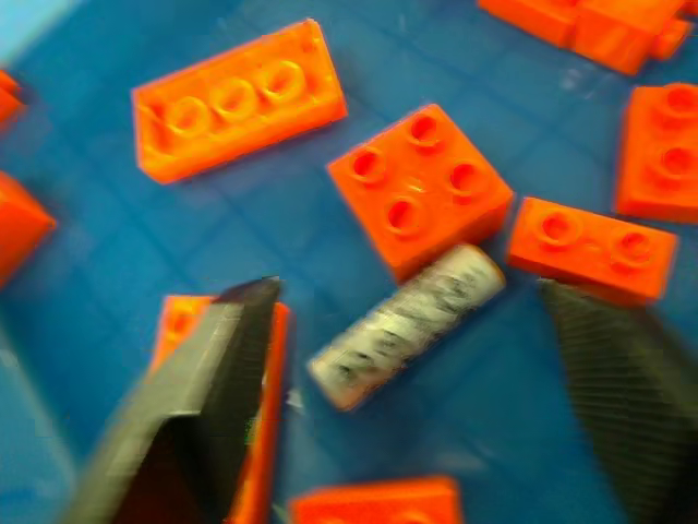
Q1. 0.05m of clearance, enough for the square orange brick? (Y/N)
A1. Y

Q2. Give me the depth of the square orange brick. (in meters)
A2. 0.104m

